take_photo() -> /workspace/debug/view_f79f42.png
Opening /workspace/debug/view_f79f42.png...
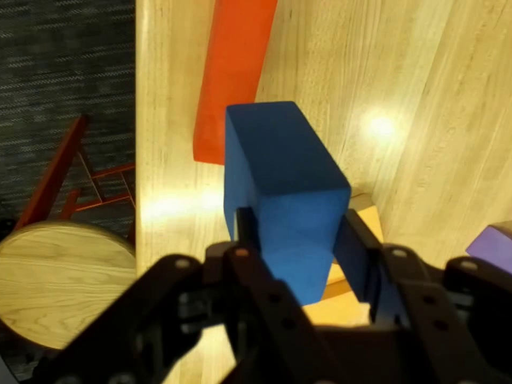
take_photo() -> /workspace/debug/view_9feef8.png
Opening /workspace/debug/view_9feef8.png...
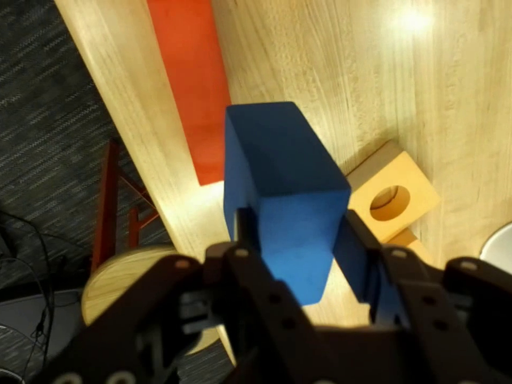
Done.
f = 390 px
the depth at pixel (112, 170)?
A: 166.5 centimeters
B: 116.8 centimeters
B
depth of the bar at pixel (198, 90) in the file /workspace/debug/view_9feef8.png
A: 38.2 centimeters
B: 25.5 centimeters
B
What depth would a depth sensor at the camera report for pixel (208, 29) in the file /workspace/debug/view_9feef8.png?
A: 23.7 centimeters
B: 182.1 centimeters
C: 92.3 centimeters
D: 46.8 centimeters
A
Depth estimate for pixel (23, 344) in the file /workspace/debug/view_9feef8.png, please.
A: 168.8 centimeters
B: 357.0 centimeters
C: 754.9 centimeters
A
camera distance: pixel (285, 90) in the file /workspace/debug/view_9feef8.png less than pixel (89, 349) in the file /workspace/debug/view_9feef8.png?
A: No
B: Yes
A
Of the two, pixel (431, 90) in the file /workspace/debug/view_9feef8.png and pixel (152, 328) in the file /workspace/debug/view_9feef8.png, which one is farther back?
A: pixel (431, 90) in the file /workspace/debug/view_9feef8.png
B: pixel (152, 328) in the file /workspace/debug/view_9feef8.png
A
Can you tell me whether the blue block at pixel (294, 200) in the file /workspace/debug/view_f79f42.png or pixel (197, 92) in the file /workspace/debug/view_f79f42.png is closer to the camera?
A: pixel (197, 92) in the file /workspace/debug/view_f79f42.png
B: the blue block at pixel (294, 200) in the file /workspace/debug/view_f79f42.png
B
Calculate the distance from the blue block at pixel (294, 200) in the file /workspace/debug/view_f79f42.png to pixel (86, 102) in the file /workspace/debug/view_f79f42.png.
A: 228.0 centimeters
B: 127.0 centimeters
B
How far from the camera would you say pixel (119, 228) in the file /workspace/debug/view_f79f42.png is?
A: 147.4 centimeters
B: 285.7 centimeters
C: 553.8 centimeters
A
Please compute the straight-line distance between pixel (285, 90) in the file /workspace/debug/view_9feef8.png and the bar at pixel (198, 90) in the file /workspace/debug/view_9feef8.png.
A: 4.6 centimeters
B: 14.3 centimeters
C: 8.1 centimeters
C
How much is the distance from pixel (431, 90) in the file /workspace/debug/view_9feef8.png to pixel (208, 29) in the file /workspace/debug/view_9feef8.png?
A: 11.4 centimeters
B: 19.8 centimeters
B
